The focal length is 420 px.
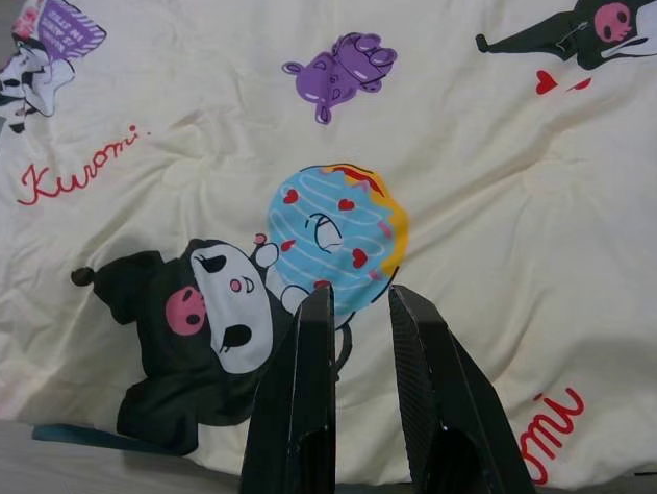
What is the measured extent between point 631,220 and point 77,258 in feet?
1.459

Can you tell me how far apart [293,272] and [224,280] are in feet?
0.190

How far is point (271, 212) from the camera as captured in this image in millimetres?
371

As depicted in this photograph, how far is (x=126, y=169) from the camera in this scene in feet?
1.396

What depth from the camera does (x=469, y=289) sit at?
30.7 centimetres

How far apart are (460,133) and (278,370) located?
0.349 meters

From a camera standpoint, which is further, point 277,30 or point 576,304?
point 277,30

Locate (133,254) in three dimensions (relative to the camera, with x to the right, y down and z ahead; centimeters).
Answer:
(-17.1, 0.8, 37.7)

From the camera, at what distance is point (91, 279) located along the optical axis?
37.4cm

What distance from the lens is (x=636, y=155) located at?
325mm

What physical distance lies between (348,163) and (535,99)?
0.174m

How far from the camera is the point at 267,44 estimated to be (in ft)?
1.570

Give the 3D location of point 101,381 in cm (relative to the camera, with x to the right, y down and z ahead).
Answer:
(-18.7, 11.2, 35.3)

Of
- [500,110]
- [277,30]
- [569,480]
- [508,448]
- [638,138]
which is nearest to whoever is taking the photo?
[508,448]

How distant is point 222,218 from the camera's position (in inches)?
14.89

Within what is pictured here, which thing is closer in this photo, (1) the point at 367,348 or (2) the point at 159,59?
(1) the point at 367,348

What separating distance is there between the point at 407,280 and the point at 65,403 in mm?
298

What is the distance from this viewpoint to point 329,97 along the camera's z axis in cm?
43.2

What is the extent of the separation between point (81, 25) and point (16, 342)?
1.273ft

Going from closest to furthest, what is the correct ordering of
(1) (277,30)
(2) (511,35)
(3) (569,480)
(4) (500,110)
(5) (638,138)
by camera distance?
(3) (569,480) < (5) (638,138) < (4) (500,110) < (2) (511,35) < (1) (277,30)

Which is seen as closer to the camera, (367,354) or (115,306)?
(367,354)

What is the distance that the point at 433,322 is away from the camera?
0.089 m

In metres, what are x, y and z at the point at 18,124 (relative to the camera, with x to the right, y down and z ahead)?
(-0.344, -0.136, 0.476)
